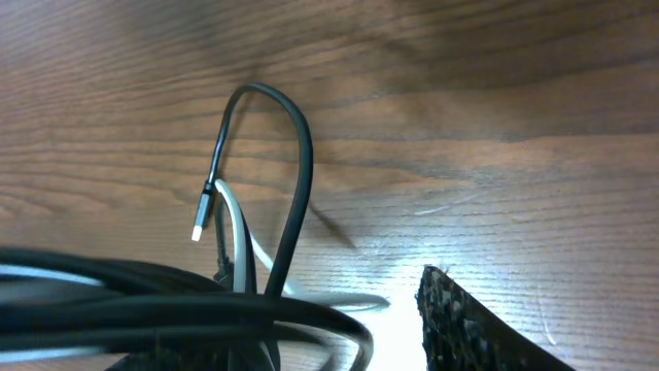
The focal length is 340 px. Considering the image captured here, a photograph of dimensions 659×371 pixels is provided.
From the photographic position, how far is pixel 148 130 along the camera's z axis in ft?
0.84

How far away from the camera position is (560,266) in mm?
159

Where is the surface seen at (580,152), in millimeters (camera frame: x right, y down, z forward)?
(115, -15, 150)

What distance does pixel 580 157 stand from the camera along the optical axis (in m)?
0.15

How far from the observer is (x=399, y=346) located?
0.20 metres

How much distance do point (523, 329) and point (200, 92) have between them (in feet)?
0.79

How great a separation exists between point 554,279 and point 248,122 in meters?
0.19

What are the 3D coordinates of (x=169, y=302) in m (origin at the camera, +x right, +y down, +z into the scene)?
(-0.032, 0.024, 0.069)

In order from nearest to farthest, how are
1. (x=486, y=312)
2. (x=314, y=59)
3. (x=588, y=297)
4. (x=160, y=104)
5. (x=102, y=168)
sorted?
1. (x=486, y=312)
2. (x=588, y=297)
3. (x=314, y=59)
4. (x=160, y=104)
5. (x=102, y=168)

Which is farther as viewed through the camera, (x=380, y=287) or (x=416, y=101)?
(x=380, y=287)

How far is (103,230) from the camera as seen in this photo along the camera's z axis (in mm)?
295

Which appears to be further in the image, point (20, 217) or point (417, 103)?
point (20, 217)

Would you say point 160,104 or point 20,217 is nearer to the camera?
point 160,104

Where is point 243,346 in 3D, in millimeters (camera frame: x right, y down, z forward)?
(-21, 41, 84)

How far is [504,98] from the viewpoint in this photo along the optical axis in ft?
0.52

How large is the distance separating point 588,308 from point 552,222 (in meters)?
0.04

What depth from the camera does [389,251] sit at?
19.2 cm

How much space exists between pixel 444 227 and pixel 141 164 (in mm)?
230

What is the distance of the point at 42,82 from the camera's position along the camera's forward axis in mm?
302

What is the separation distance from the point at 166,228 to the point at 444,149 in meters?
0.21

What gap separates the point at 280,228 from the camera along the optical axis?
0.22 metres

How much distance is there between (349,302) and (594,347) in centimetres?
12.4

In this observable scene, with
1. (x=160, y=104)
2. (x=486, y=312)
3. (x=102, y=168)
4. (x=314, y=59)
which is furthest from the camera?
(x=102, y=168)
